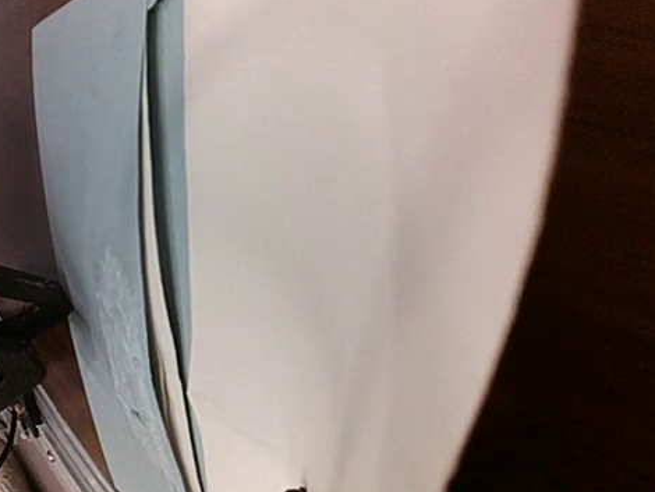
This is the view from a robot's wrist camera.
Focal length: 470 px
Query: which is deeper the surface at (64, 216) or the surface at (162, 254)
(1) the surface at (64, 216)
(2) the surface at (162, 254)
Result: (1)
Query: quick q: the surface at (478, 377) under 5 centimetres from the cam?
(1) No
(2) Yes
Result: (1)
Query: Tell me the distance between the surface at (211, 409) and the surface at (64, 216).
(1) 10 centimetres
(2) 3 centimetres
(3) 5 centimetres
Result: (1)
Query: checking depth order, the surface at (404, 156) or the surface at (211, 409) nearer the camera?
(1) the surface at (404, 156)
(2) the surface at (211, 409)
Result: (1)
